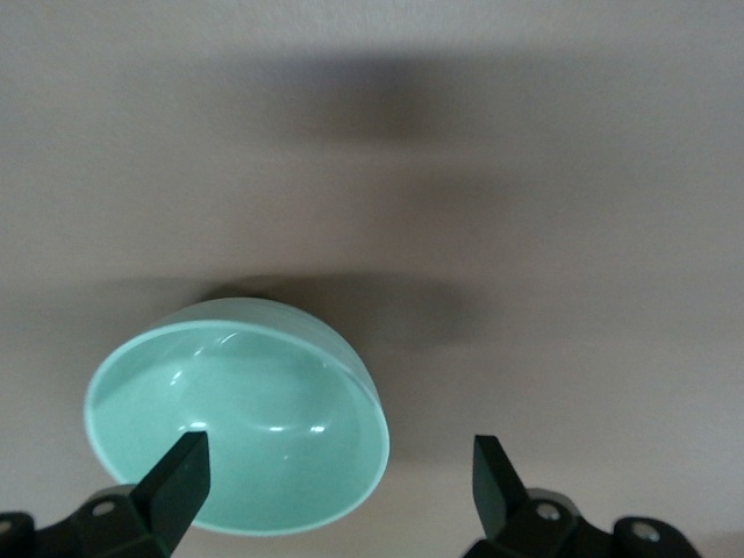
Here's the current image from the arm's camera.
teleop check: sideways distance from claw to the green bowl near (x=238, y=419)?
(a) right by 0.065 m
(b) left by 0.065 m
b

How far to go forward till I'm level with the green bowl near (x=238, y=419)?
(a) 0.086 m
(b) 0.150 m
a

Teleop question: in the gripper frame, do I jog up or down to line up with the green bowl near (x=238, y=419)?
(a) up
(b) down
b

